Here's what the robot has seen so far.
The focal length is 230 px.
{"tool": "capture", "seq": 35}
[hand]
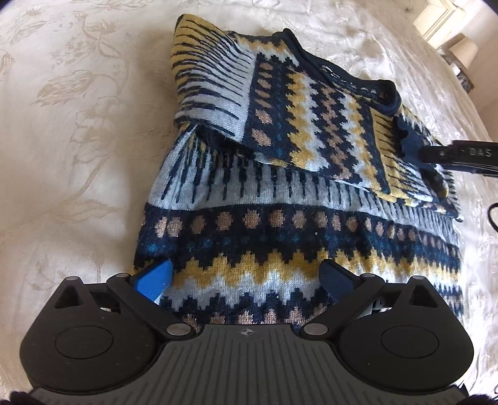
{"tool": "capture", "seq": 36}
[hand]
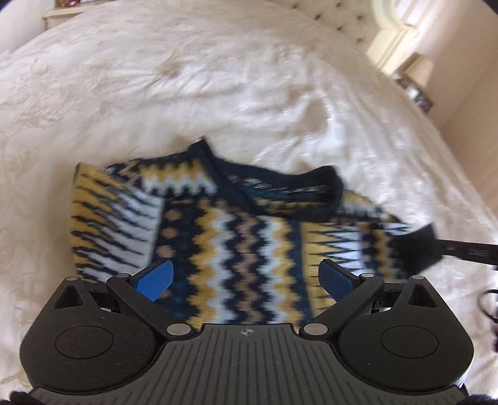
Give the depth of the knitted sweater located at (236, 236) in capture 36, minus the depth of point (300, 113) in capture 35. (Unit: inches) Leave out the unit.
1.1
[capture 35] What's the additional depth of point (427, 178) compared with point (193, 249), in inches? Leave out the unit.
3.8
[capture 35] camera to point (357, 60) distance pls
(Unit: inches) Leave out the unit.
11.3
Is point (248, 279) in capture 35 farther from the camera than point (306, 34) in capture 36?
nope
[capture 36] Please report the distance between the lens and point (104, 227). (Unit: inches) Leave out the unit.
6.2
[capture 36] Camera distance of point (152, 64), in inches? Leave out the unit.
13.0
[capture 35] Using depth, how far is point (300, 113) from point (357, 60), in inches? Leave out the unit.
9.3
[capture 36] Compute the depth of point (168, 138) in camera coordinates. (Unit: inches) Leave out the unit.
9.8
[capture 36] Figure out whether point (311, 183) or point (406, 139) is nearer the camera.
point (311, 183)
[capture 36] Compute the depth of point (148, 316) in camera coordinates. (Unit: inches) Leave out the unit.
2.6
